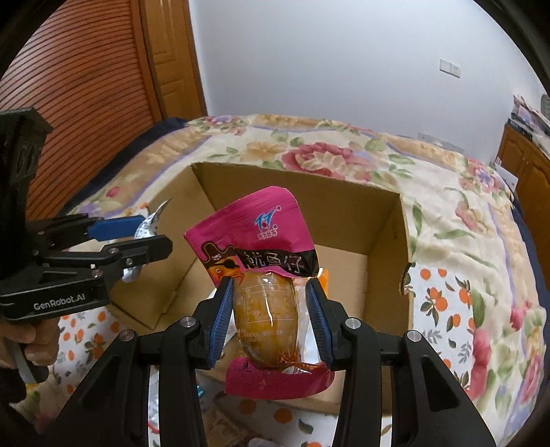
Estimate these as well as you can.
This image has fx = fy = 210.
Estimate how far from the lens the brown egg-shaped snack at column 264, row 305 is. (in centimetres)
Approx. 9.4 centimeters.
depth of the spot at pixel column 439, row 144
(in centimetres)
Approx. 112.3 centimeters.
Relative to the camera, is the open cardboard box at column 385, row 220 nearer than the spot at pixel column 243, row 126? Reply YES or NO.
YES.
Tell me whether the spot at pixel column 337, row 83 is closer to the camera than the spot at pixel column 340, row 327. Reply YES or NO.
NO.
If I'm looking through this camera, how far away is the spot at pixel column 367, row 313? (in centimetres)
Approx. 23.0 centimeters.
Camera-wise, the spot at pixel column 241, row 149 or the spot at pixel column 274, row 340, which is closer?
The spot at pixel column 274, row 340.
